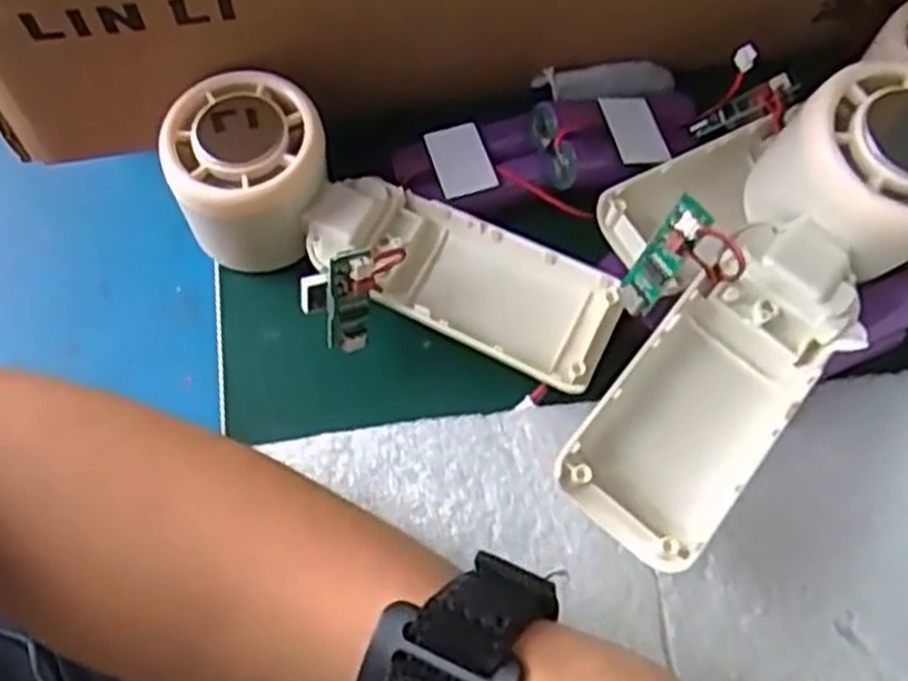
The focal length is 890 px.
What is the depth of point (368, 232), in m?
0.280
